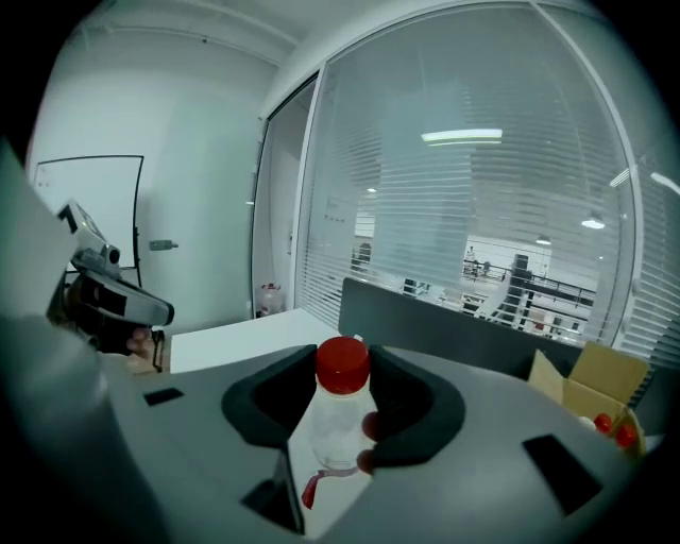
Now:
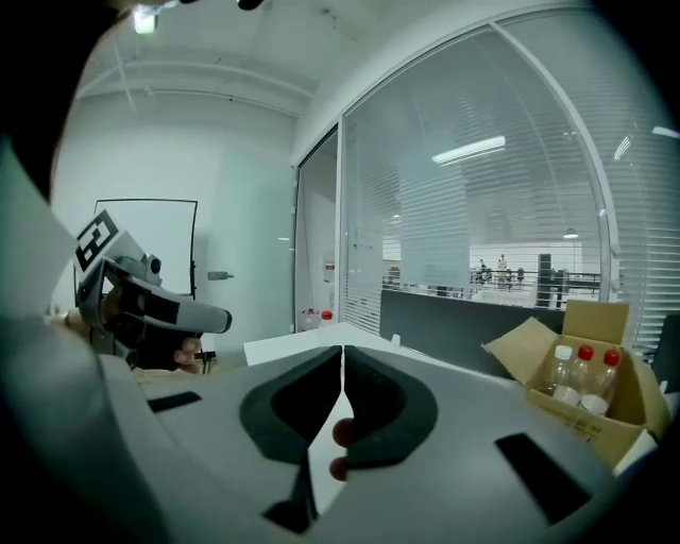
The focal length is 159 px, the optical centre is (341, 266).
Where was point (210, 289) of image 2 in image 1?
[153, 261]
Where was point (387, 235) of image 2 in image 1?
[362, 209]
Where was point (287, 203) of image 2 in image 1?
[249, 160]
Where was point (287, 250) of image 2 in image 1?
[246, 216]
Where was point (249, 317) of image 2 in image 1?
[198, 293]
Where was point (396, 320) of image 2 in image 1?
[359, 316]
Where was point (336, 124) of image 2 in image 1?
[316, 72]
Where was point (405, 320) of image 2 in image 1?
[368, 318]
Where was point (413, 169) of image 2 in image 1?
[405, 124]
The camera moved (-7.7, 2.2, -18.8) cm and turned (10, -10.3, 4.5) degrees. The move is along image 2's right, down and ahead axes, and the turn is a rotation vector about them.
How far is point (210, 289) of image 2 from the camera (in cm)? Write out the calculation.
In image 1: (153, 261)
Lens distortion: too large to triangulate
Depth ~ 120.6 cm
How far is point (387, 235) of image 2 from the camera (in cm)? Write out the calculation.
In image 1: (362, 209)
Lens distortion: small
Without the rotation = (362, 209) rotated by (-10, 10.3, -4.5) degrees = (387, 235)
Shift in x = 387 - 387 = 0 px, too small to triangulate
Depth ~ 80.7 cm
